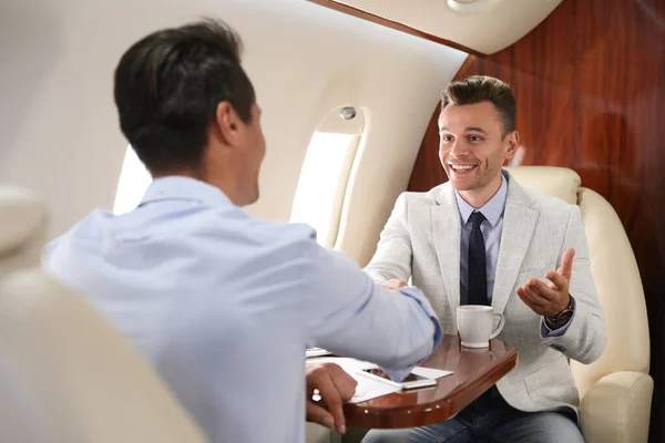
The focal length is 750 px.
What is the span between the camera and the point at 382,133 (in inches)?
138

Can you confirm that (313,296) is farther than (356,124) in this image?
No

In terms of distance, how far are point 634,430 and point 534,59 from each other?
70.5 inches

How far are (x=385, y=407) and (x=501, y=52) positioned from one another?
2.56 m

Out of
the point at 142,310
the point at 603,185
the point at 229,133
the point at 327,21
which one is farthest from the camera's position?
the point at 603,185

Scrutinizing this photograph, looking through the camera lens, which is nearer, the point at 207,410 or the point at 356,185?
the point at 207,410

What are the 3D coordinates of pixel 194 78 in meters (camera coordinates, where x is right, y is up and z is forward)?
(-0.23, 0.24, 1.27)

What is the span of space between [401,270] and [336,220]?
1.18 m

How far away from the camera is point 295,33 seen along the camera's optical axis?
105 inches

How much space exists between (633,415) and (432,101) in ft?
6.18

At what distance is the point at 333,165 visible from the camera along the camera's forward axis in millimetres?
3611

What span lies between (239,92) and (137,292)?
16.1 inches

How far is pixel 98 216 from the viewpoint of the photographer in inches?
49.4

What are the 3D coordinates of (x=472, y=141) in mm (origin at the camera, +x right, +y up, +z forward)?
(469, 269, 2510)

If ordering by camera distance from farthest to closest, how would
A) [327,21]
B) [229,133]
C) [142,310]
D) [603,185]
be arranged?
1. [603,185]
2. [327,21]
3. [229,133]
4. [142,310]

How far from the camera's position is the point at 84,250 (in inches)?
46.6

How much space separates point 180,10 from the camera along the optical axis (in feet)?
7.25

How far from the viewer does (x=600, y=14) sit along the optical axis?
128 inches

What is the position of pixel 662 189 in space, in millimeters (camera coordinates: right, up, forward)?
(1386, 133, 3152)

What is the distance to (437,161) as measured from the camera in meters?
3.78

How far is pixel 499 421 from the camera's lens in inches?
87.3

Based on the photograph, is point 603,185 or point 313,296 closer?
point 313,296

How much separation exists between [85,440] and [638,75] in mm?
2991
